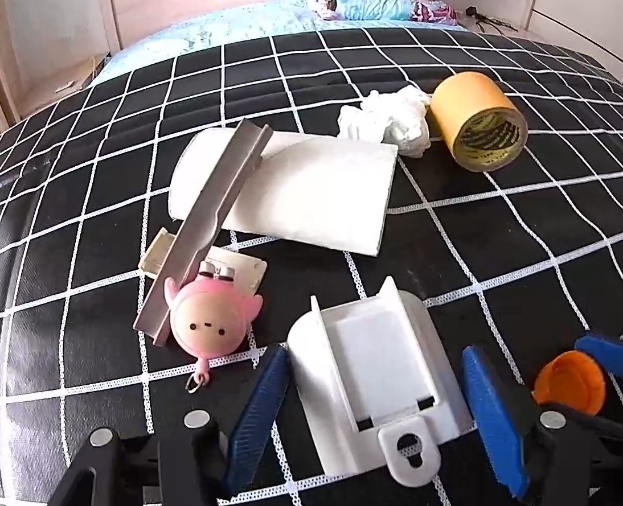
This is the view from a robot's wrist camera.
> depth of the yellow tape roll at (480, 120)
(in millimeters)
155
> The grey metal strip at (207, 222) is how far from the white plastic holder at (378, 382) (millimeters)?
86
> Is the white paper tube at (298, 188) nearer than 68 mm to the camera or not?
no
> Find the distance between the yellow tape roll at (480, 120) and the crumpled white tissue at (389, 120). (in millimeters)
47
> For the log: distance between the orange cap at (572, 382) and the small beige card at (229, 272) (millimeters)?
141
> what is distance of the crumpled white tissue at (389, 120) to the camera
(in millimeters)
168
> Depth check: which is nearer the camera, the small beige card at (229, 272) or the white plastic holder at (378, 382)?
white plastic holder
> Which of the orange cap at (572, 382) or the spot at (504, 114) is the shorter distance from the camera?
orange cap at (572, 382)
